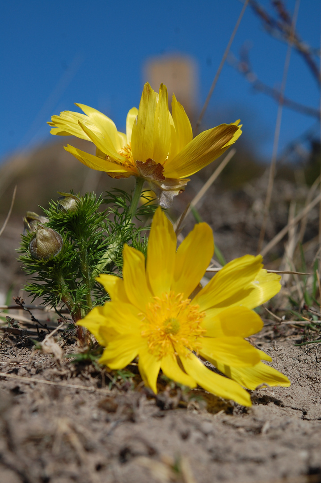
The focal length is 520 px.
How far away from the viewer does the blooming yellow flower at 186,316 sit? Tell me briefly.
0.148 meters, roughly.
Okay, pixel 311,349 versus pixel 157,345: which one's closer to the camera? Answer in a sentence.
It looks like pixel 157,345 is nearer.
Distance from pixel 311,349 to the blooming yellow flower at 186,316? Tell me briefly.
Around 0.067 meters, point to point.
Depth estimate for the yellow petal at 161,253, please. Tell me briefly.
Roughly 0.146 meters from the viewpoint.
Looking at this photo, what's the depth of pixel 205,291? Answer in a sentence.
I'd say 0.152 meters.
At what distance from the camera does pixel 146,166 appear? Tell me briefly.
0.156 meters or so.
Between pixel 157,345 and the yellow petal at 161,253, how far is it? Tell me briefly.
0.026 meters
